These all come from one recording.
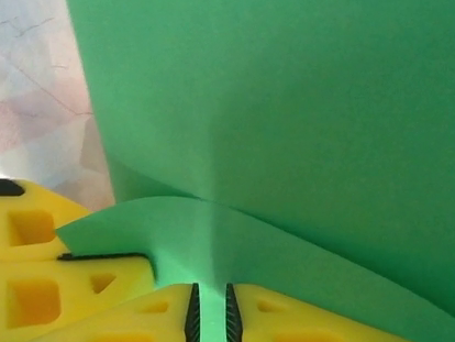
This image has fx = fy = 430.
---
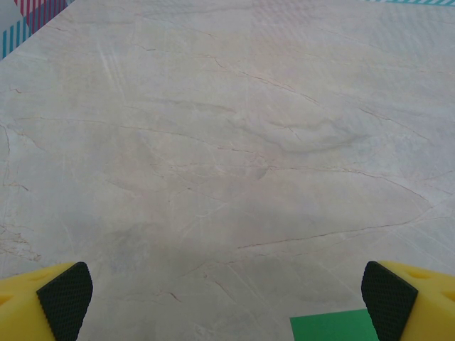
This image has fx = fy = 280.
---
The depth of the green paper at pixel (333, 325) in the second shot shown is 0.126 meters.
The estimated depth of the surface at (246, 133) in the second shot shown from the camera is 0.199 meters.
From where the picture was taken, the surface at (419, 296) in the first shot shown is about 0.066 meters away.
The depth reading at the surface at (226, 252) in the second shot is 0.147 meters.
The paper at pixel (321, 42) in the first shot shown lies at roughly 0.057 meters from the camera.
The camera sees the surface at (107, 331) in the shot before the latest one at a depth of 0.070 meters.
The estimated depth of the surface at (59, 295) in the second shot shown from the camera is 0.077 meters.
